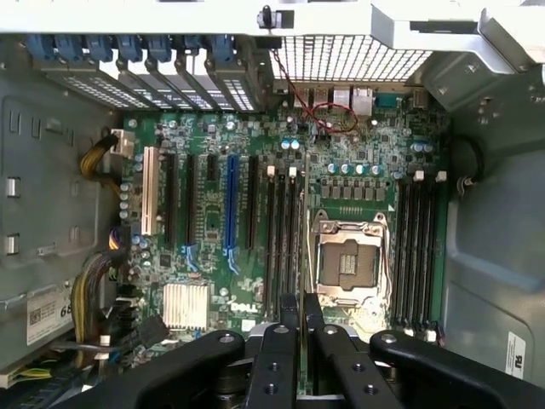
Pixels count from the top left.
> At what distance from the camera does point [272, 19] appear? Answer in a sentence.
From where the picture was taken, point [272, 19] is about 177 mm away.
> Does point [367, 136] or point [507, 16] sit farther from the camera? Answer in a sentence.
For point [367, 136] versus point [507, 16], the deeper object is point [367, 136].
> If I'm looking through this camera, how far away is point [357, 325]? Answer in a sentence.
The camera sees point [357, 325] at a depth of 326 mm.
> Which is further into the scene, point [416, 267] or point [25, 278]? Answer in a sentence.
Comparing how far point [416, 267] and point [25, 278] are from the camera, the farther is point [416, 267].
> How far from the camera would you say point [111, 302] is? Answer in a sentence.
Point [111, 302] sits 340 mm from the camera.
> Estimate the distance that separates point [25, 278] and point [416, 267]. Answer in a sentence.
Taking depth into account, point [25, 278] and point [416, 267] are 325 mm apart.
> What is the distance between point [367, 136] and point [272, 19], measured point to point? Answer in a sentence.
Measured point to point, point [367, 136] and point [272, 19] are 174 mm apart.
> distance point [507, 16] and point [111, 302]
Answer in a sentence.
In the real scene, point [507, 16] and point [111, 302] are separated by 385 mm, point to point.
